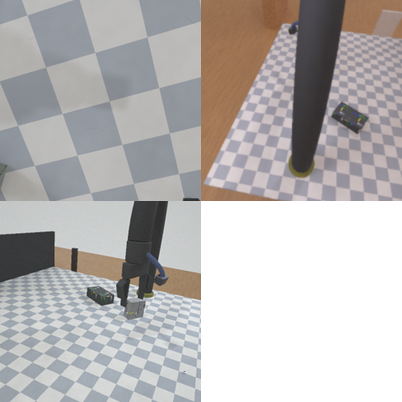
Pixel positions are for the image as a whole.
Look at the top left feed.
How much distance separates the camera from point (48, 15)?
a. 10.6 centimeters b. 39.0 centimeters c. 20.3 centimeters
c
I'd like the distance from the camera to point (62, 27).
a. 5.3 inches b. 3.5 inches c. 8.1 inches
c
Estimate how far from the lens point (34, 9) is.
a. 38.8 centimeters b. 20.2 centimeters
b
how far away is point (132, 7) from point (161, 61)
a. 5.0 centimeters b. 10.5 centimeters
a
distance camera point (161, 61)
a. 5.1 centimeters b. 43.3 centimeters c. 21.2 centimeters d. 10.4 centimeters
c
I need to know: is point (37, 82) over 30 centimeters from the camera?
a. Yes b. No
b
